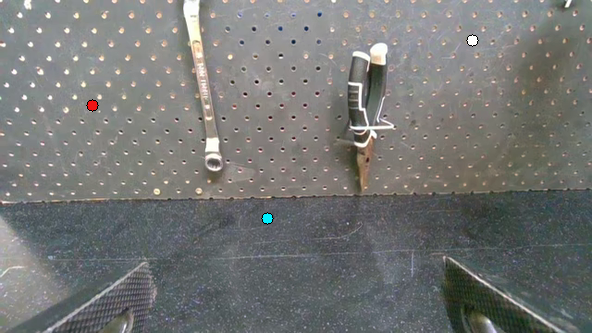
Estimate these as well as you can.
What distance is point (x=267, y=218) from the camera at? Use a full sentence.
The picture puts point (x=267, y=218) at a depth of 346 mm.
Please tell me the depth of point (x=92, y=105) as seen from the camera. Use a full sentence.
The distance between the lens and point (x=92, y=105) is 322 mm.
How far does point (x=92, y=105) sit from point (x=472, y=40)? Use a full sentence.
Taking depth into account, point (x=472, y=40) and point (x=92, y=105) are 407 mm apart.
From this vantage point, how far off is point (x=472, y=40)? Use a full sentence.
The picture puts point (x=472, y=40) at a depth of 306 mm.
